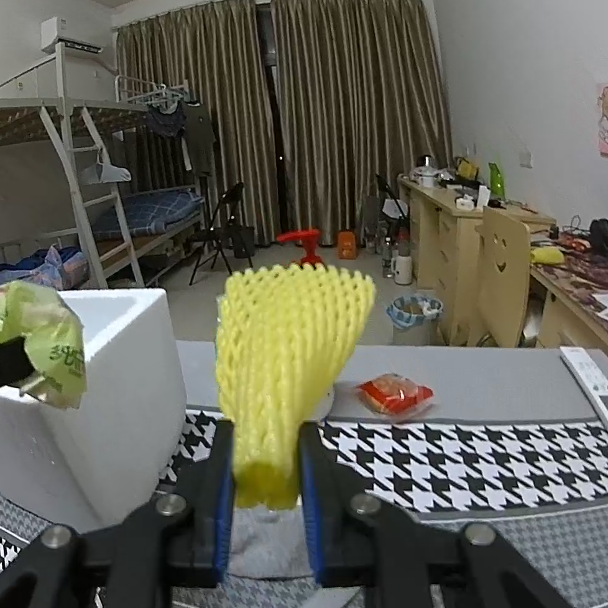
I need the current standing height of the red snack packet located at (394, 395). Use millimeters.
27
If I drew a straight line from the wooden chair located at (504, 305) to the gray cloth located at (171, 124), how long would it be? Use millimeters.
2666
